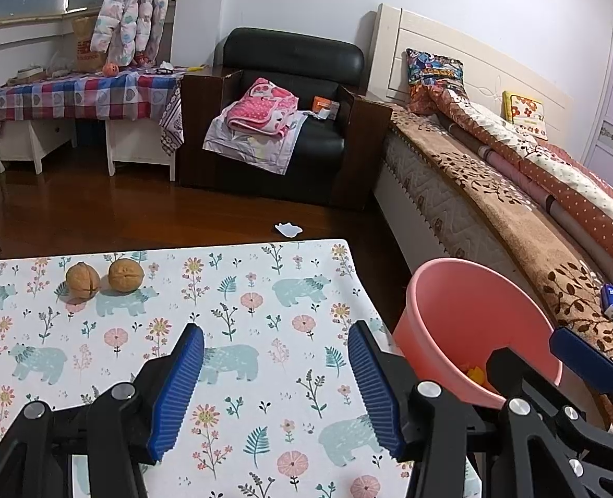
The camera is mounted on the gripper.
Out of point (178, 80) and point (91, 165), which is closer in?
point (178, 80)

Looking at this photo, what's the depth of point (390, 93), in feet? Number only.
5.7

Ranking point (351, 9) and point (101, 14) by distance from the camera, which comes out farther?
point (351, 9)

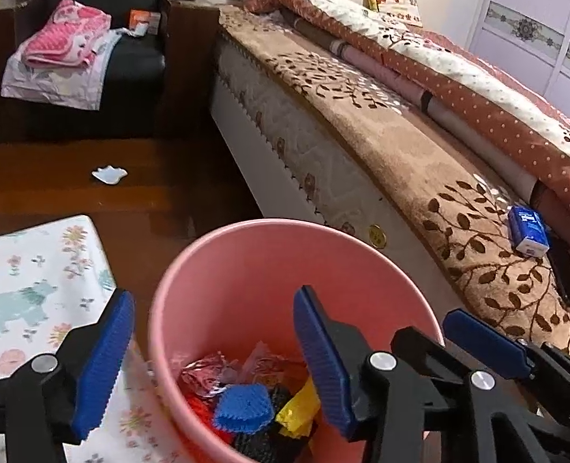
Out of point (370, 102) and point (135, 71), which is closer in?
point (370, 102)

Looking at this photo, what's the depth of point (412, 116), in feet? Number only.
2.3

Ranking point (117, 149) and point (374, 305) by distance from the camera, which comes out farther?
point (117, 149)

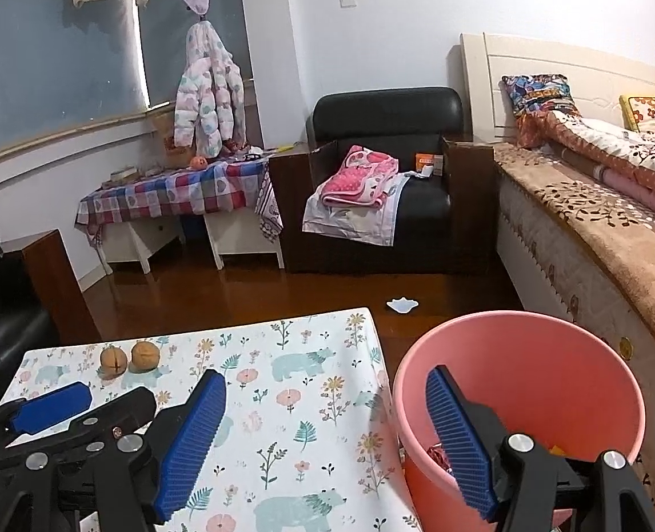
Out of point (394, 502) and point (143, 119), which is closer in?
point (394, 502)

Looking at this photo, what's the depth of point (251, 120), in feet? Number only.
6.7

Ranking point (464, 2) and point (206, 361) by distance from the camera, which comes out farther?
point (464, 2)

